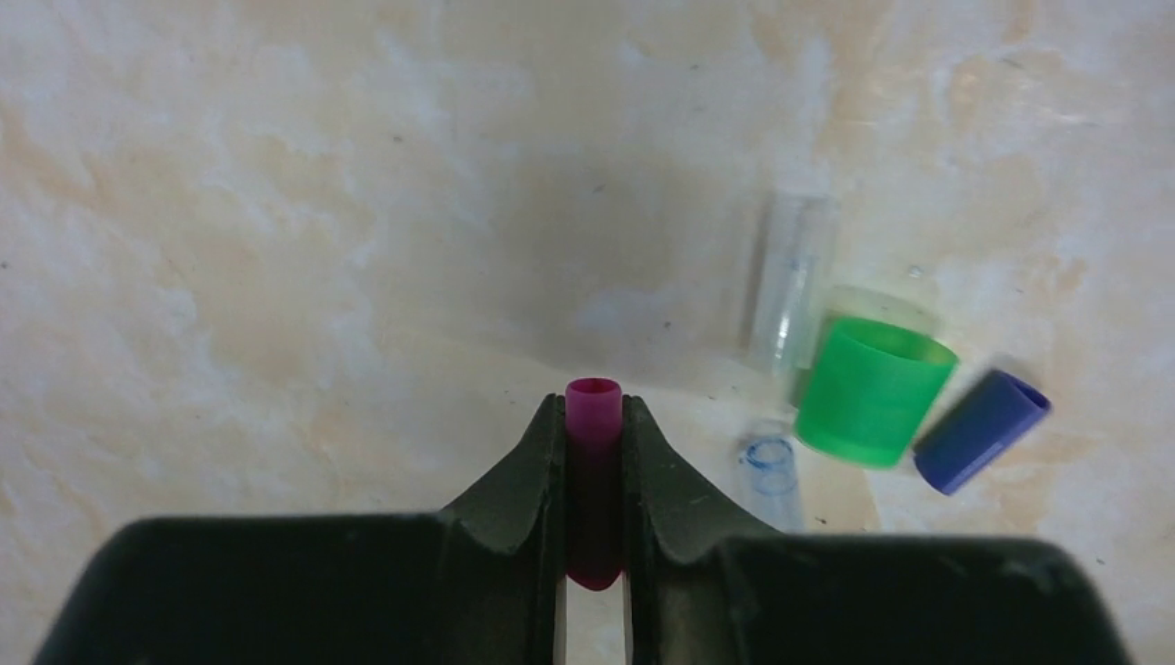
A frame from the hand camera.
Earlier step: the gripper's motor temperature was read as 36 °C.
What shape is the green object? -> It is a short, wide, hollow cylinder with an open top.
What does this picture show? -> A dark gripper holds a magenta cap-like piece above a mottled beige surface, where a green piece, a blue piece and two clear pieces lie to the right.
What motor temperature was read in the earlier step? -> 36 °C
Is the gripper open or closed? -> It is closed around an object.
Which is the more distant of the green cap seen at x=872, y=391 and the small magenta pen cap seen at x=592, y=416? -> green cap
